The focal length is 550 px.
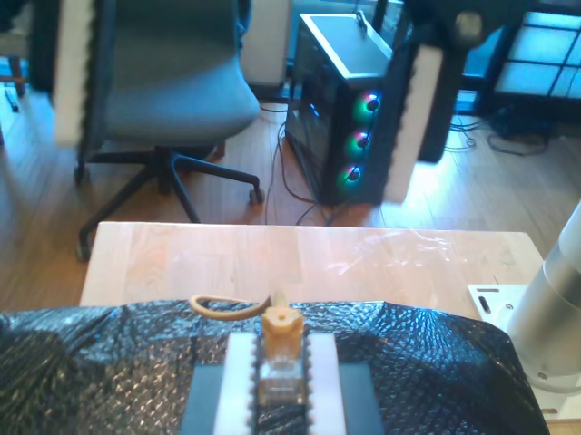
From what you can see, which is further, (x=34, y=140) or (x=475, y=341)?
(x=34, y=140)

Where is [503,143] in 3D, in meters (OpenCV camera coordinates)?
(1.022, -0.377, 2.692)

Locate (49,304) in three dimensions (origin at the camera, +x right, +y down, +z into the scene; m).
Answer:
(-0.717, 0.247, 1.653)

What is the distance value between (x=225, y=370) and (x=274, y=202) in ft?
6.37

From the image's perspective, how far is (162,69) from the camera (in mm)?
1504

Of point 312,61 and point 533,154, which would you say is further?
point 533,154

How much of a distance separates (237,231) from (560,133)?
2.55 m

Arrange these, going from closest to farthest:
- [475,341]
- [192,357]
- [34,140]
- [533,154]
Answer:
[192,357], [475,341], [34,140], [533,154]

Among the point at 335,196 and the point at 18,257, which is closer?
the point at 18,257

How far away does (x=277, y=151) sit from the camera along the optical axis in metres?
2.29

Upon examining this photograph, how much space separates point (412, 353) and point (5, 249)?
5.305 ft

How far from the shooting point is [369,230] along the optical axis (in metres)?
0.81

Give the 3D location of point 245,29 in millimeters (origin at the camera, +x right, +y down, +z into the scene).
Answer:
(-141, -589, 1705)

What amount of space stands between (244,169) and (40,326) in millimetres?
1693

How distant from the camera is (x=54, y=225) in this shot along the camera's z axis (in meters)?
1.89

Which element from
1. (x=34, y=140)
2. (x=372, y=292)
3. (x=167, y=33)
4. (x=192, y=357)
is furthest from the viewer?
(x=34, y=140)

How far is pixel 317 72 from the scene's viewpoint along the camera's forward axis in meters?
1.86

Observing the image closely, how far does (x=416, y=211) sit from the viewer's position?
7.287 ft

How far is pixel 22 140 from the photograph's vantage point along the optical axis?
7.175 ft

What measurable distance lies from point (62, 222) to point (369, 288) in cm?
147.5

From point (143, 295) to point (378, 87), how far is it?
1.24 metres

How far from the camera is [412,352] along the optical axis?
544 millimetres

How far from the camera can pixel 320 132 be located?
1.91 metres
